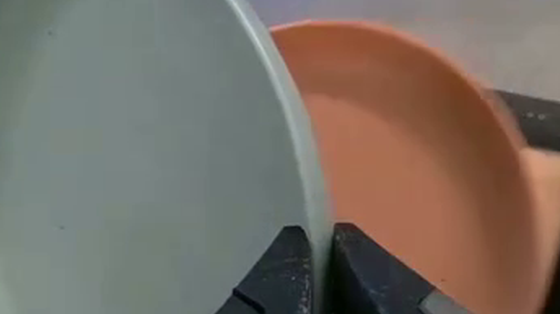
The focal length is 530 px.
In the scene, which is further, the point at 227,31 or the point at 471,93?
the point at 471,93

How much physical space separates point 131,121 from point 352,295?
9.6cm

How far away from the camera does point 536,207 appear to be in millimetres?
189

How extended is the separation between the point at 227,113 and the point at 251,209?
0.02 m

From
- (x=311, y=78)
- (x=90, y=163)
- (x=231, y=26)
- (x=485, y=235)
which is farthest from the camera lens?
(x=311, y=78)

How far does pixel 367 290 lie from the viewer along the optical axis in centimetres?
7.6

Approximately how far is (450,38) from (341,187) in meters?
1.24

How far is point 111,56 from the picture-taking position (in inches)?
6.14

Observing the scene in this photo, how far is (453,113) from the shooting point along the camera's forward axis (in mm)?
208

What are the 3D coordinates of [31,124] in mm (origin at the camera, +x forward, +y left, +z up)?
(182, 87, 11)

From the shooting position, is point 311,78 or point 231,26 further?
point 311,78

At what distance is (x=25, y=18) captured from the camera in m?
0.17

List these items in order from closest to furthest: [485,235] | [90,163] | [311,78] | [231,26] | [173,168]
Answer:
[231,26] → [173,168] → [90,163] → [485,235] → [311,78]

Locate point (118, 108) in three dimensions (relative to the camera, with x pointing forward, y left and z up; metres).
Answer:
(0.156, 0.048, 0.015)

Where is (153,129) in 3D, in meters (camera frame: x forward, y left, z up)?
(0.148, 0.036, 0.008)

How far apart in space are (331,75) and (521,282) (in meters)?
0.11

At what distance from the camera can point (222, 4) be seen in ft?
0.40

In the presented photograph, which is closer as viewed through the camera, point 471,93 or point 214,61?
point 214,61

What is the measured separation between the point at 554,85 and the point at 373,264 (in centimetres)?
130.2

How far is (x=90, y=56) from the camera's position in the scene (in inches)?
6.36

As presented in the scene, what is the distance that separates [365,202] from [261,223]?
0.11 meters

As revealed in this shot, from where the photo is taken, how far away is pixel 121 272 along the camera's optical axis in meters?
0.16

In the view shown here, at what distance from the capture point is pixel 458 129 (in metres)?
0.21
